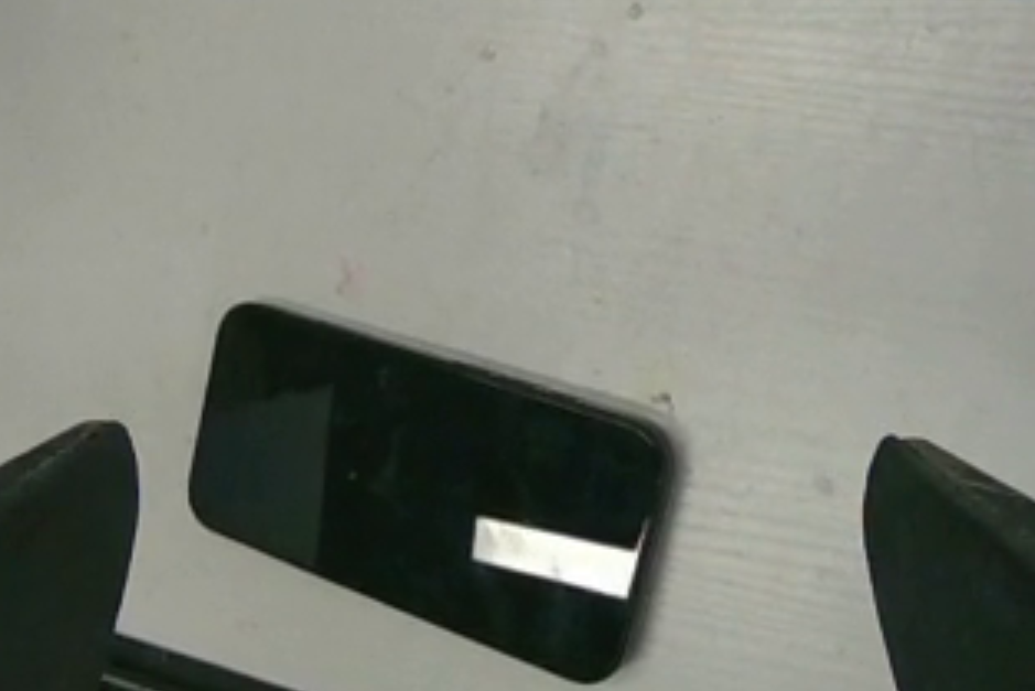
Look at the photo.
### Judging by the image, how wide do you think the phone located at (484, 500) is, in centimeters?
Looks like 7.2 centimeters.

